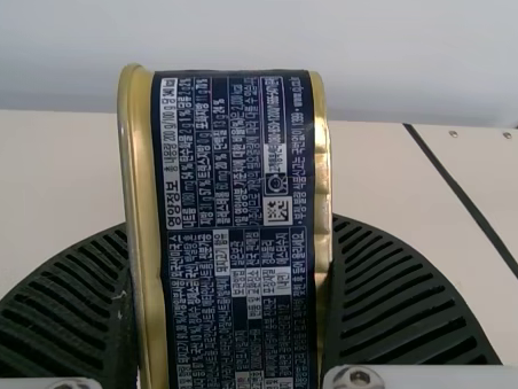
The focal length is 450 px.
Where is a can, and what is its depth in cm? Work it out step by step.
Position in the image: (226, 149)
Opposite edges: (130, 244), (330, 227)
Apparent span = sqrt((330 - 130)^2 + (244 - 227)^2) = 201 px
Actual span: about 4.6 cm
Depth = focal length * actual span / apparent span = 450 * 4.6 / 201 = 10.3 cm
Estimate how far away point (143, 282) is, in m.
0.102
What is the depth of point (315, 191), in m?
0.104
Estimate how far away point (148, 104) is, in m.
0.098
